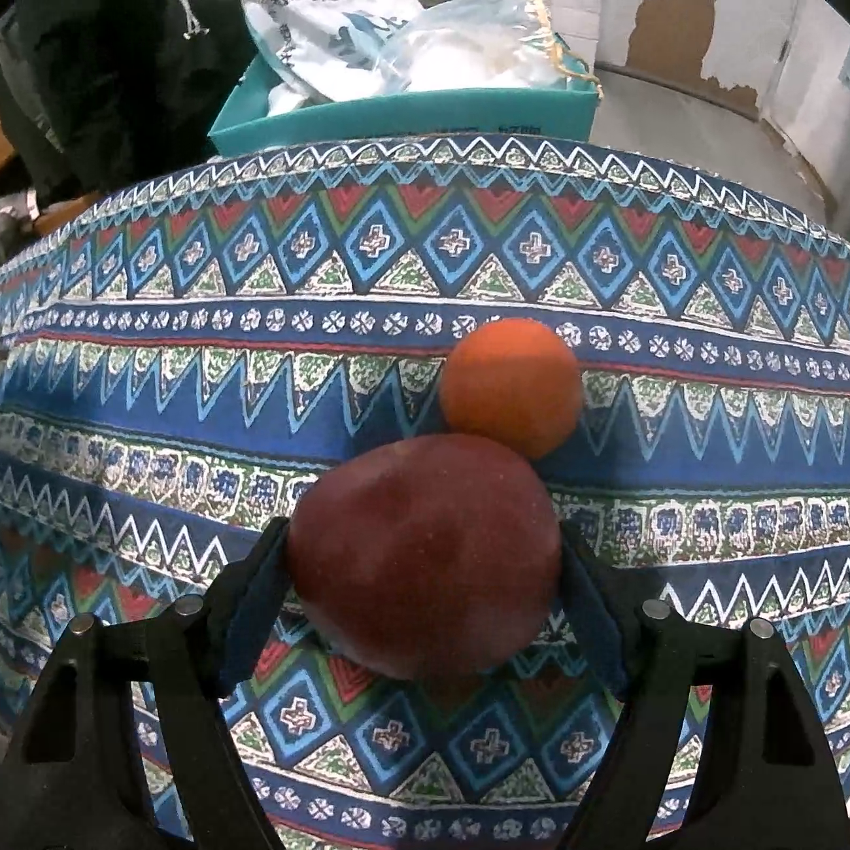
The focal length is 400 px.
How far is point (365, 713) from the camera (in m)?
0.119
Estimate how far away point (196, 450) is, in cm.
15.8
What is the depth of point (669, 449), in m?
0.140
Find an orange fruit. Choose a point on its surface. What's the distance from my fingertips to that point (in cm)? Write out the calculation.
Where the fingertips would meet: at (423, 534), depth ≈ 12.9 cm
Orange fruit: at (511, 385), depth ≈ 11.5 cm
Ahead = object depth - fingertip depth = 11.5 - 12.9 = -1.4 cm
Right of the fingertips ≈ 2.5 cm
Down from the fingertips ≈ -4.7 cm
Straight-line distance = √(ahead² + right² + down²) = √((-1.4)² + 2.5² + (-4.7)²) = 5.5 cm
